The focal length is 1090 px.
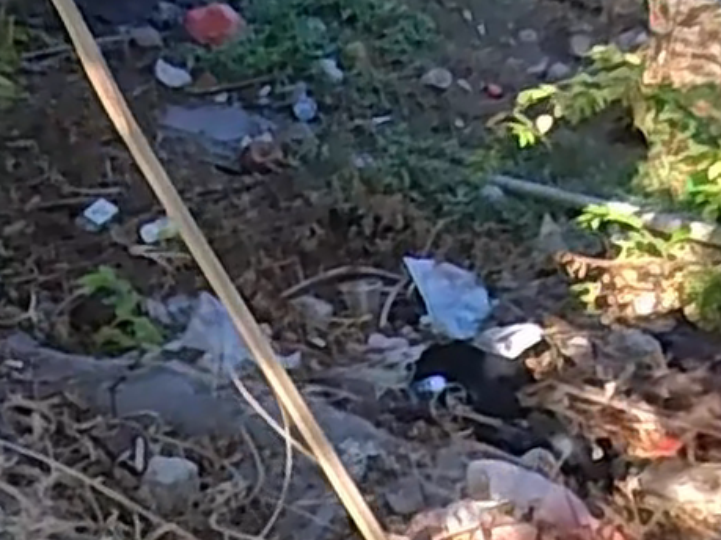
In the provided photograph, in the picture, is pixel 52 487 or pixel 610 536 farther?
pixel 610 536

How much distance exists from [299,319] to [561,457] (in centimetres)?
75.5

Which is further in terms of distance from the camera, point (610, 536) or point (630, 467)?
point (630, 467)

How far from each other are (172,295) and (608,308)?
123.3cm

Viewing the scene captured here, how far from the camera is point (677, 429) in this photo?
5.379 ft

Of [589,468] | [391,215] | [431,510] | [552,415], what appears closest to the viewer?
[431,510]

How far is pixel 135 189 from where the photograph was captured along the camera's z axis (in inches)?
113.74

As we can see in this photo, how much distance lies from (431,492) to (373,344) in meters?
0.697

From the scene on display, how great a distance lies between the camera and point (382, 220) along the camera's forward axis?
2783 millimetres

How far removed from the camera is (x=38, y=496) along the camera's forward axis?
47.57 inches

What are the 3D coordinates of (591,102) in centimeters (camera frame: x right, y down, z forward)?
(49.1, -35.7, 233.5)

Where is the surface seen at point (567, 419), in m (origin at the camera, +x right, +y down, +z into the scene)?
(0.344, 0.249, 1.832)

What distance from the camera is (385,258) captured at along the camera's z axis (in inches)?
109.06

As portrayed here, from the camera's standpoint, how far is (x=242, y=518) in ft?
4.653

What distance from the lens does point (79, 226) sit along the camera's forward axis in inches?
100.72

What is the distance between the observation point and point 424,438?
66.49 inches

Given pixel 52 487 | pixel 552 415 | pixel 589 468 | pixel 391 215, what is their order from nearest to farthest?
pixel 52 487 → pixel 589 468 → pixel 552 415 → pixel 391 215

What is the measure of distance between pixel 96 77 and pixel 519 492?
1245 millimetres

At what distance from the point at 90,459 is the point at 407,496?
17.58 inches

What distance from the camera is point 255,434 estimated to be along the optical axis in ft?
5.271

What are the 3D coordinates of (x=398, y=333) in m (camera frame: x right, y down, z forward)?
(0.079, 0.134, 2.313)

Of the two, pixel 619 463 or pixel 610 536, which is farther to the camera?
pixel 619 463

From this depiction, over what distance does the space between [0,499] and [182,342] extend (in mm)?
857
